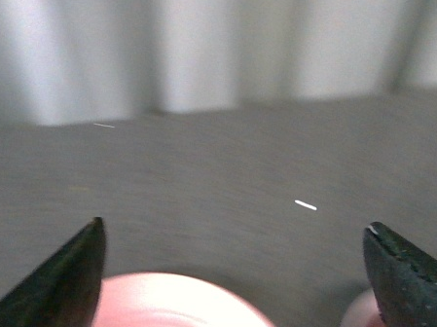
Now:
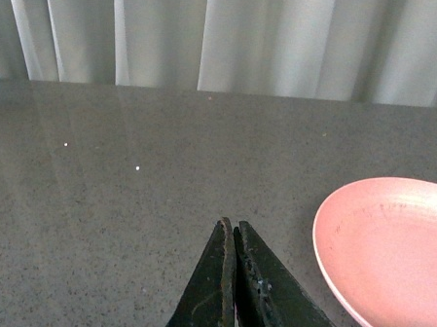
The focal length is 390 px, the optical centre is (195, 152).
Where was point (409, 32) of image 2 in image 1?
[161, 28]
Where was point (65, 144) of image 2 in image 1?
out of view
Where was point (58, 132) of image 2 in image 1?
out of view
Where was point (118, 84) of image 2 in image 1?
out of view
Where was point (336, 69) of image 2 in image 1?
[88, 84]
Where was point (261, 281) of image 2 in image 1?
on the gripper
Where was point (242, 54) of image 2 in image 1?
out of view
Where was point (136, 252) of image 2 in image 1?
out of view
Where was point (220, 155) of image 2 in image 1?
out of view
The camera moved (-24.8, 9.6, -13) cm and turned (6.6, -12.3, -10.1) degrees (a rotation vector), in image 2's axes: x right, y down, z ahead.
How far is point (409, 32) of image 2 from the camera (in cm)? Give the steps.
In image 1: (161, 28)
Lens distortion: small
Corrected for the turn = (161, 28) rotated by (-6.6, 12.3, 10.1) degrees = (263, 78)
Parallax in x = 263 − 409 = -146 px
Pixels from centre = 263 − 195 = 68 px
Depth = (focal length × move right − pixels from centre × move ahead) / parallax = (390 × (-24.8) − 68 × (-13)) / (-146) = (-9672 − (-884)) / (-146) = -8788 / (-146) = 60.2 cm
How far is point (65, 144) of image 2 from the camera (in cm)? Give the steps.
In image 1: out of view, so can't triangulate
Depth ≈ 55.7 cm
